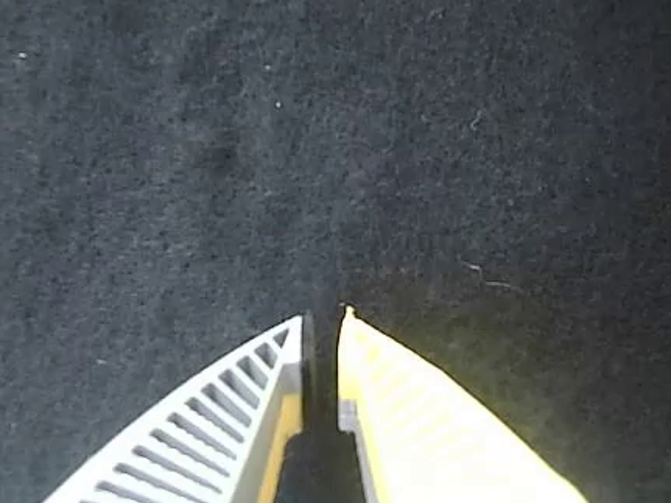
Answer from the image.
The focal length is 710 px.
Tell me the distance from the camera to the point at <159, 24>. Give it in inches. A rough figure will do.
6 inches
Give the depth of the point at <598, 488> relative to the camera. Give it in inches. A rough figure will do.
5 inches
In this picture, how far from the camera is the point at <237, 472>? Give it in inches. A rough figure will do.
4 inches
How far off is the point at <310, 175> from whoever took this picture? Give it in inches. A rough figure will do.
6 inches
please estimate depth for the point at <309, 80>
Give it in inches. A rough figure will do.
6 inches
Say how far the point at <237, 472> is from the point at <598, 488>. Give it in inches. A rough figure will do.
3 inches
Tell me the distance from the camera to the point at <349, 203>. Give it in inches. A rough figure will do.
6 inches
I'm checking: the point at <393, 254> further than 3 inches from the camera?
yes
